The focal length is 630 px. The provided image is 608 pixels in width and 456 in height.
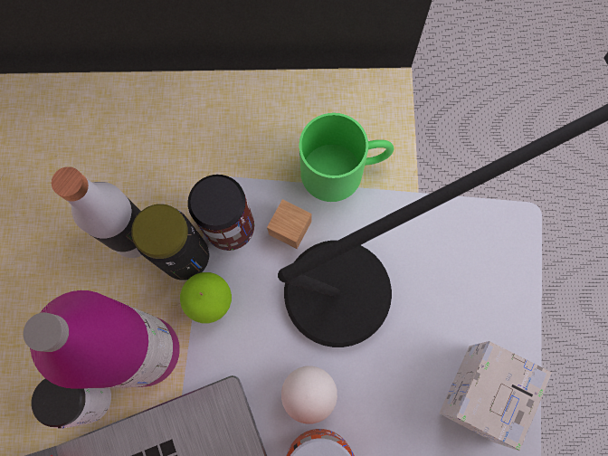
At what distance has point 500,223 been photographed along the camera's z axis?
83.2 centimetres

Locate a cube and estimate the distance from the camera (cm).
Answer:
(289, 223), 79.3 cm

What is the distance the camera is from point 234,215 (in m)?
0.713

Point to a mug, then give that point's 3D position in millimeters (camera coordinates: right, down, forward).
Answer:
(336,156), at (43, -97, 853)

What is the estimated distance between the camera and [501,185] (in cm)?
165.3

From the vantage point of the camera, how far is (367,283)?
797mm

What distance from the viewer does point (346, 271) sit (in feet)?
2.628

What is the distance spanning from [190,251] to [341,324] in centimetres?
21.0

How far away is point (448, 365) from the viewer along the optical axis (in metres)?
0.789

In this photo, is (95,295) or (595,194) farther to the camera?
(595,194)

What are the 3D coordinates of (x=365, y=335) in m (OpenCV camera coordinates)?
(0.077, 0.133, 0.782)

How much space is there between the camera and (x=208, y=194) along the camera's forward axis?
719 millimetres

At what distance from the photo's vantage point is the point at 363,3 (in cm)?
79.2

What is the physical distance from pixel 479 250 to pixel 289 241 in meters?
0.250

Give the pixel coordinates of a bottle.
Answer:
(99, 210)

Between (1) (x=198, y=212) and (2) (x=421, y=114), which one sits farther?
(2) (x=421, y=114)

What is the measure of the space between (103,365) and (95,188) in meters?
0.190

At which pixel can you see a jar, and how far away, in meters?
(170, 242), 0.678 meters

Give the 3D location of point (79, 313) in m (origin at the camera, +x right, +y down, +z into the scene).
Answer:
(-0.191, 0.073, 0.539)

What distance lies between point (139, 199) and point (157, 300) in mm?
139

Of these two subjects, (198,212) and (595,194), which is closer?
(198,212)
